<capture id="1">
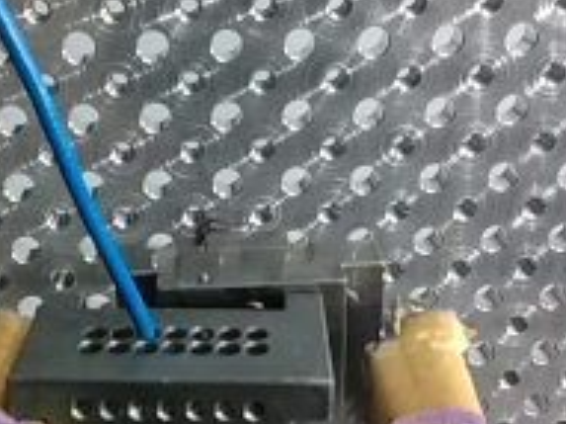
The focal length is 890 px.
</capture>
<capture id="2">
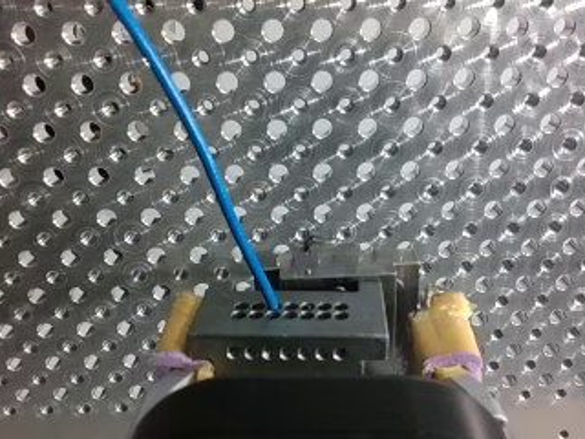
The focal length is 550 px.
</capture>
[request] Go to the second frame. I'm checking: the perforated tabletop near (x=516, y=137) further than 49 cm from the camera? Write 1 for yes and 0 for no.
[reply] 0
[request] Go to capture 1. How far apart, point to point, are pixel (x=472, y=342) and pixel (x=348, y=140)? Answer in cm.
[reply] approximately 8.1 cm
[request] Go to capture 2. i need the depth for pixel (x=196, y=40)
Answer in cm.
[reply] approximately 22.8 cm
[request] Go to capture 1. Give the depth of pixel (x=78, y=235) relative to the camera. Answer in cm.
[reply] approximately 25.8 cm
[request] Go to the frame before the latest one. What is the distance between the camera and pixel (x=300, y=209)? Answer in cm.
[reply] approximately 26.2 cm
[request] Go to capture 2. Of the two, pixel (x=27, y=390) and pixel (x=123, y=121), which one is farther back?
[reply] pixel (x=27, y=390)
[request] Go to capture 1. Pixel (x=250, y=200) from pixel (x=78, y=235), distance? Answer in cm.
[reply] approximately 5.2 cm
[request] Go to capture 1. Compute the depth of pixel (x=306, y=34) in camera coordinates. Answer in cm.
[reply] approximately 24.1 cm
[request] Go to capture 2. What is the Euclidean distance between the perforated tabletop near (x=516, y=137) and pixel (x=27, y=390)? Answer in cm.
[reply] approximately 27.6 cm
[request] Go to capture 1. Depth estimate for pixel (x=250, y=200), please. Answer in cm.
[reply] approximately 25.9 cm
